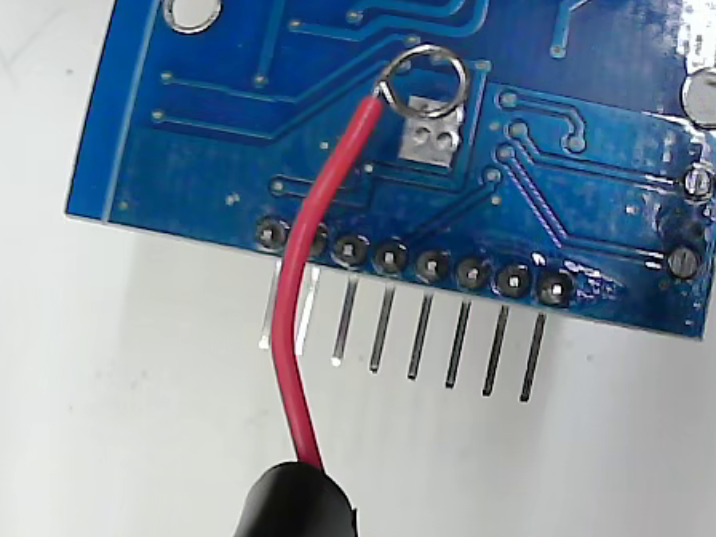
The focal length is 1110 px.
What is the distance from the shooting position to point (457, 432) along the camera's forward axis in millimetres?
225

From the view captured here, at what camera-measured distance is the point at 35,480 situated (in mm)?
237

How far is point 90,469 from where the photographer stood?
0.771ft

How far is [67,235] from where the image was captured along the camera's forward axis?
0.238 m

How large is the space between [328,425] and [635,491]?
65 millimetres

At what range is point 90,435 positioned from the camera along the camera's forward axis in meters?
0.235

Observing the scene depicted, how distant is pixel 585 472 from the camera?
22.1cm

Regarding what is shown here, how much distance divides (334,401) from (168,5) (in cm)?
10.4

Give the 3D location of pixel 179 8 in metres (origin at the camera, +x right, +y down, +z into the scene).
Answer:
(-0.026, -0.037, 0.151)

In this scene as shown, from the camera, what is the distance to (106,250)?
237 millimetres

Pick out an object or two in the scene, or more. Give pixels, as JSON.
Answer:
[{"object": "ring terminal", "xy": [422, 83]}]

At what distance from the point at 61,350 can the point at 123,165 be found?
9.8 centimetres

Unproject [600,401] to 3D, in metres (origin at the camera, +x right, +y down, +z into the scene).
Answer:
(0.049, 0.027, 0.221)

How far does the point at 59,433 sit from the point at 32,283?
3.4cm

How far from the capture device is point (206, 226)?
5.87 inches
